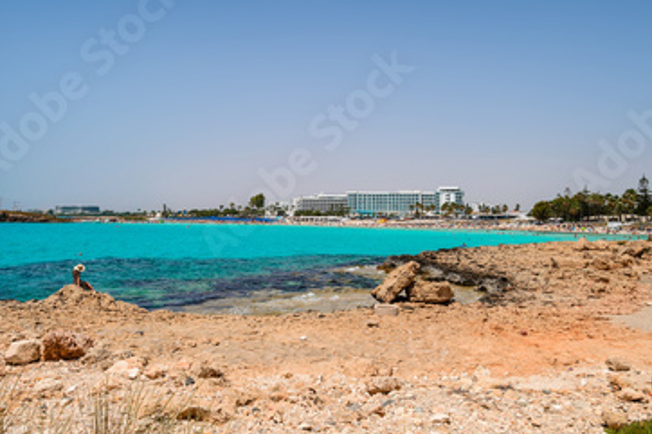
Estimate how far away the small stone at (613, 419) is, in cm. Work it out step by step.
Edges: (601, 415), (628, 421)
True size ≈ 37.0 cm
Size in the image = √((628 - 601)² + (421 - 415)²) = 28 px
Focal length ≈ 460 px
Distance from the camera = focal length · true size / size in the image = 460 · 37.0 / 28 = 607.9 cm
